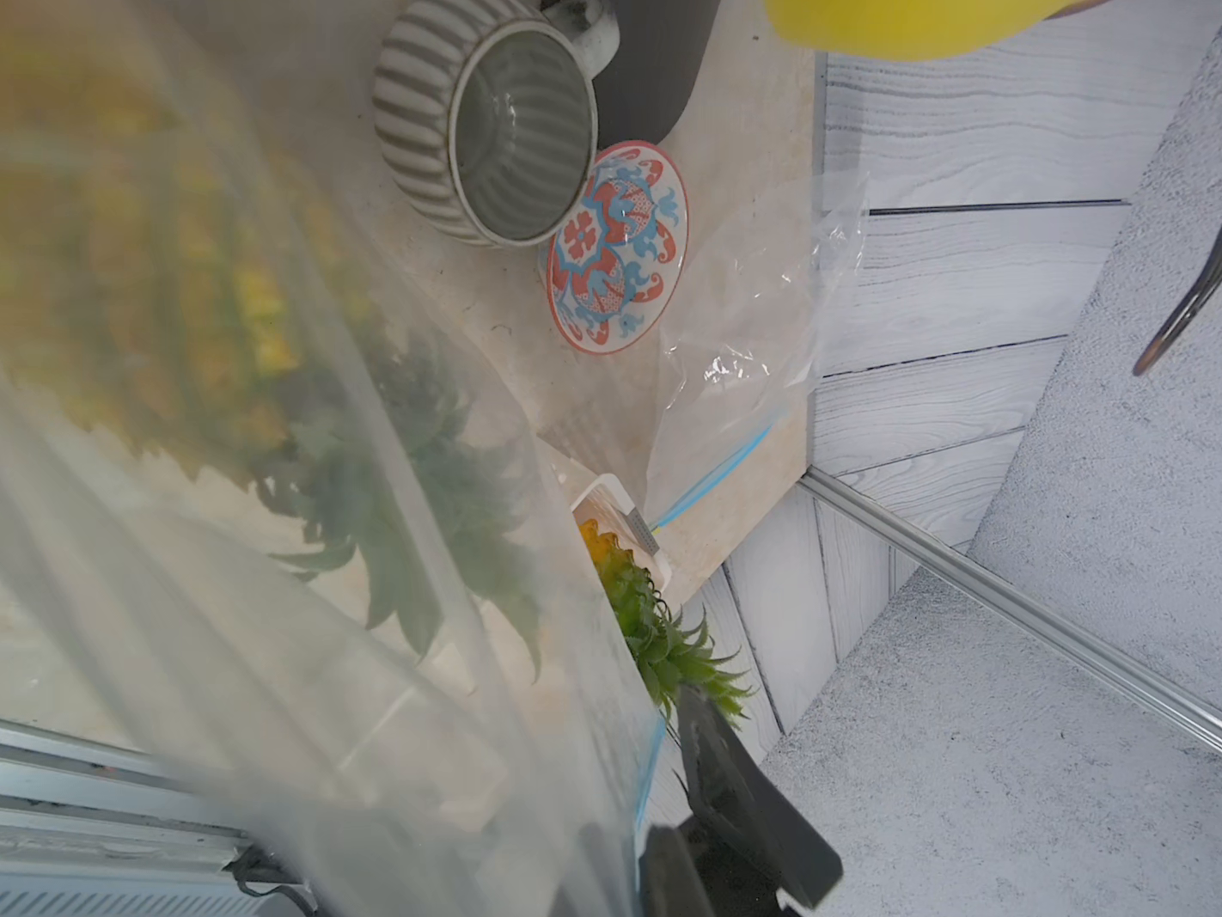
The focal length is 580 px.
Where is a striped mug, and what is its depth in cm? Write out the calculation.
Position in the image: (485, 103)
Edges: (372, 103), (597, 128)
Size in the image = sqrt((597 - 372)**2 + (128 - 103)**2) = 226 px
Actual size ~ 10.7 cm
Depth = focal length * actual size / size in the image = 580 * 10.7 / 226 = 27.5 cm
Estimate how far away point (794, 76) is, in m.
0.466
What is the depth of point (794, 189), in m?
0.538
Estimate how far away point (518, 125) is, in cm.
28.2
